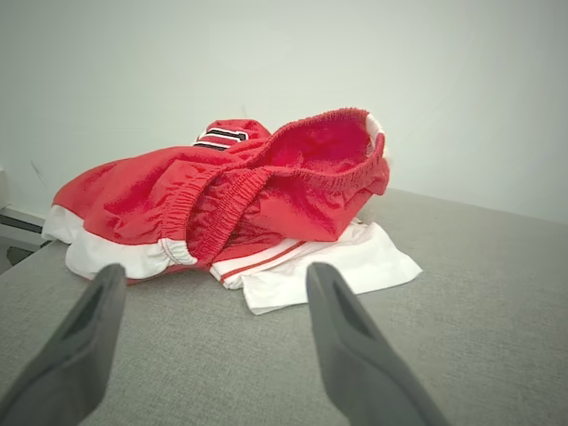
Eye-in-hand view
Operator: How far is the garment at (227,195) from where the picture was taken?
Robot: 31.2 cm
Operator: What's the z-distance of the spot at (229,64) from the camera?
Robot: 71.5 cm
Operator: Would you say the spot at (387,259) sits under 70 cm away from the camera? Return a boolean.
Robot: true
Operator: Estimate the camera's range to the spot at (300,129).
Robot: 36.6 cm
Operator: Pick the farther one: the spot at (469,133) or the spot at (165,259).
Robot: the spot at (469,133)
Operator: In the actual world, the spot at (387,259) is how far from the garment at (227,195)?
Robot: 12.6 cm
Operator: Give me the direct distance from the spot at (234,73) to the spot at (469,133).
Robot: 34.8 cm
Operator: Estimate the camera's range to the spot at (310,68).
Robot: 68.7 cm
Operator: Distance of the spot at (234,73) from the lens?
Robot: 71.7 cm
